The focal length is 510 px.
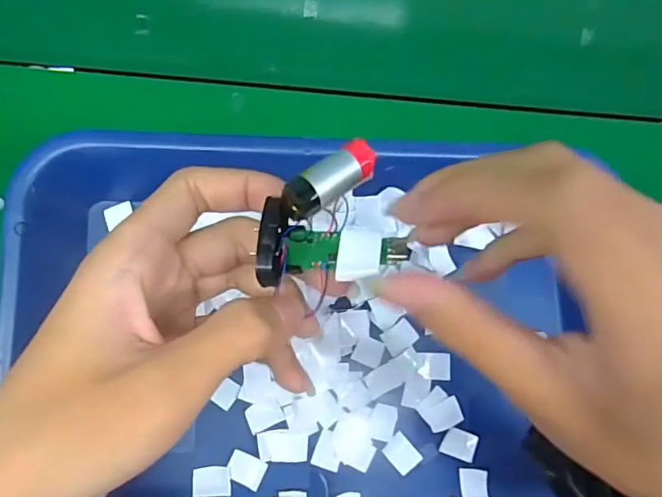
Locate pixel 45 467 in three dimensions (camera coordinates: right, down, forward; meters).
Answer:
(-0.078, 0.060, 0.138)

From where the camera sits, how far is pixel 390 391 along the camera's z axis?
291 mm

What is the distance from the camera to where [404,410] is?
0.292m

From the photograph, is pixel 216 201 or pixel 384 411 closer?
pixel 216 201

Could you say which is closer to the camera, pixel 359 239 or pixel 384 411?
pixel 359 239

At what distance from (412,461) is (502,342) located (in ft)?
0.545

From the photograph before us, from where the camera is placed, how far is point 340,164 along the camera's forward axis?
181 mm

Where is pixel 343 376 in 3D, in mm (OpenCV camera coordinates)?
(7, 72, 287)

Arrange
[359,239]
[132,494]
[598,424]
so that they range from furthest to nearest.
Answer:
[132,494] → [359,239] → [598,424]

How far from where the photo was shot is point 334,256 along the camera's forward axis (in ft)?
0.606

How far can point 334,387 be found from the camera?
28.6cm

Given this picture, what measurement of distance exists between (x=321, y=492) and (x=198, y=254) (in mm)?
161

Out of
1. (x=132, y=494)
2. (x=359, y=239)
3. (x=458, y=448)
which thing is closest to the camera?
(x=359, y=239)

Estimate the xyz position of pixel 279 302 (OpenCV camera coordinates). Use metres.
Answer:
(-0.018, 0.019, 0.174)

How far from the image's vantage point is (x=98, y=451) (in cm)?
14.0

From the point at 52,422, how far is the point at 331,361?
0.169m

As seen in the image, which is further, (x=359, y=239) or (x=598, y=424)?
(x=359, y=239)

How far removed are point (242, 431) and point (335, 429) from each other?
5.1 cm

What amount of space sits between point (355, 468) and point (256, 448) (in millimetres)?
56

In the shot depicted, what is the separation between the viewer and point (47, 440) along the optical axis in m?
0.136

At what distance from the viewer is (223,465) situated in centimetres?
27.1

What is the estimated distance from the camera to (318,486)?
0.276 metres
